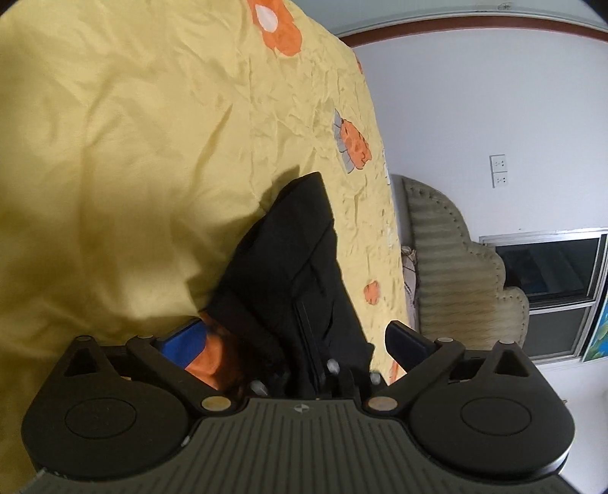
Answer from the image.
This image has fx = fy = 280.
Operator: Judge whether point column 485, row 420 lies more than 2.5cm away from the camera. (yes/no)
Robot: yes
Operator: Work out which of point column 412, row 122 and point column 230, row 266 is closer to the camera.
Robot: Point column 230, row 266 is nearer the lens.
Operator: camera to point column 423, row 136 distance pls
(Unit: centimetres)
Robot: 119.9cm or so.
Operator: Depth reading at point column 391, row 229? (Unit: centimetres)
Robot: Approximately 70.5cm.
